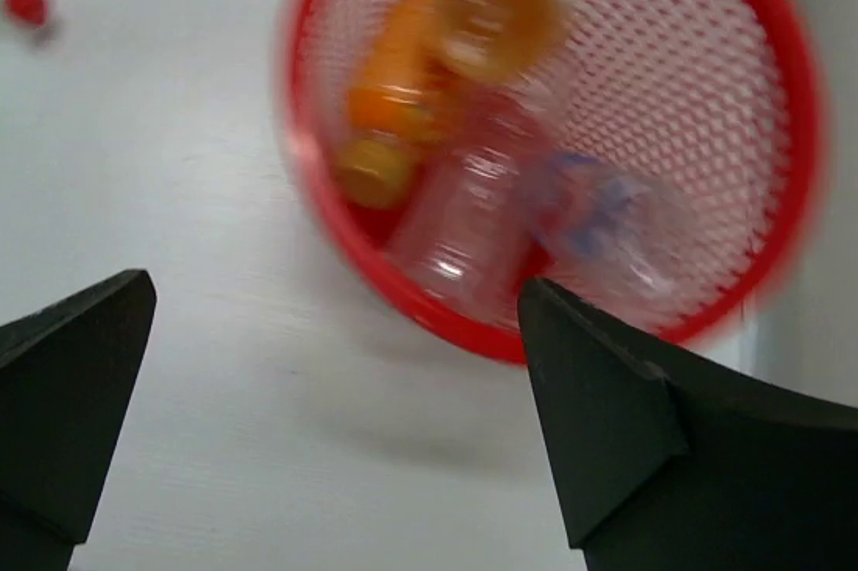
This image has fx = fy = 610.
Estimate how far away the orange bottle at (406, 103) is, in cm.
32.2
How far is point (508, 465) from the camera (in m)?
0.44
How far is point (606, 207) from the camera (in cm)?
28.2
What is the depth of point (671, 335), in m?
0.25
